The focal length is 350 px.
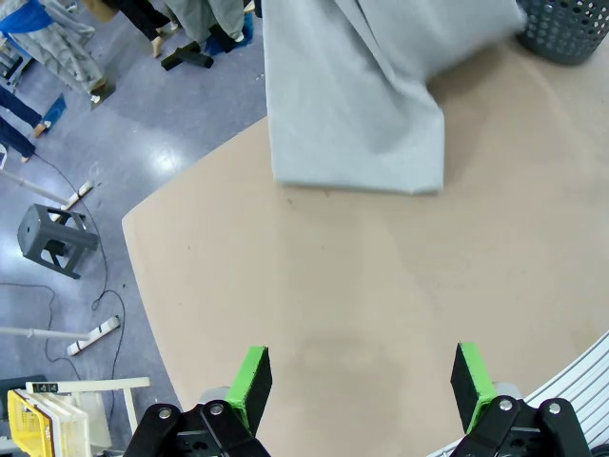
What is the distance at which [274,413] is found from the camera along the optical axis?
0.452 metres

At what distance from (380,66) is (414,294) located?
296 millimetres

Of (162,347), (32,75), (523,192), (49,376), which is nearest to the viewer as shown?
(523,192)

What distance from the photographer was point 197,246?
553 mm

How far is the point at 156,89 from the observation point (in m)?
1.992

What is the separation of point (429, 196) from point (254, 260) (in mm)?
273

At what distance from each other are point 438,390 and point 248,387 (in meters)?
0.382

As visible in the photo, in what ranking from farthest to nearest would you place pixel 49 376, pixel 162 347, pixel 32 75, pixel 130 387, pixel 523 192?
pixel 32 75
pixel 49 376
pixel 130 387
pixel 162 347
pixel 523 192

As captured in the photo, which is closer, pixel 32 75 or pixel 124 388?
pixel 124 388

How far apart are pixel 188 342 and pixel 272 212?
249 mm

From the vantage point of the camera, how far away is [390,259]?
45.8cm

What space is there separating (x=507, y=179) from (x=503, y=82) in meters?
0.178

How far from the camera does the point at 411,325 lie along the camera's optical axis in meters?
0.429

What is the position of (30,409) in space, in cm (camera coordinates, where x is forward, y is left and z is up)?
(89.6, 105.7, -68.1)

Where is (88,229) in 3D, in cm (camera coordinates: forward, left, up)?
(188.2, 136.3, 2.5)

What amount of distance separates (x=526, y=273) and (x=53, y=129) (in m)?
3.327

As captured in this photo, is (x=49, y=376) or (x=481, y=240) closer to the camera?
(x=481, y=240)

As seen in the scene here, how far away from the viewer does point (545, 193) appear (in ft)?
1.342

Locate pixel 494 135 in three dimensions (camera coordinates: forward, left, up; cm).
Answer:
(45.1, -28.7, 14.8)

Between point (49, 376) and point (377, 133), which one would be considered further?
point (49, 376)

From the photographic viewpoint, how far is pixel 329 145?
472 mm

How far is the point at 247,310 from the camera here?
50.1 centimetres

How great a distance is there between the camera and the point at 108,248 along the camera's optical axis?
70.10 inches
